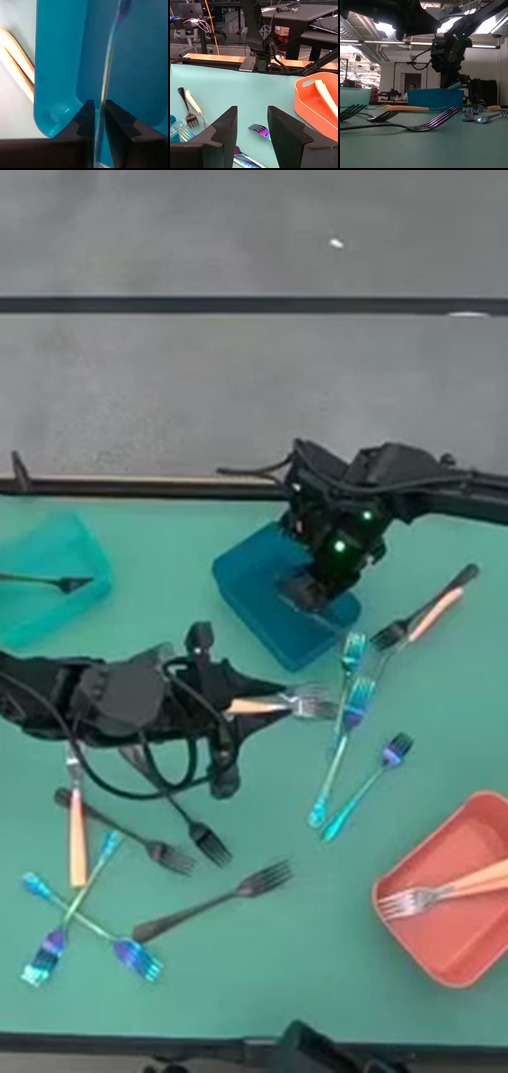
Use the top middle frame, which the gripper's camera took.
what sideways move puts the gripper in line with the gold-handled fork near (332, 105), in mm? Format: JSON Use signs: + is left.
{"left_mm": -210}
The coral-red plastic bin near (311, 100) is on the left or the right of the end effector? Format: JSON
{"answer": "right"}
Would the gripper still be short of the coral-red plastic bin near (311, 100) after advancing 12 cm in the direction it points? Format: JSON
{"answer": true}
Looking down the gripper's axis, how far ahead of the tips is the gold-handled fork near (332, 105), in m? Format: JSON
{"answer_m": 0.217}
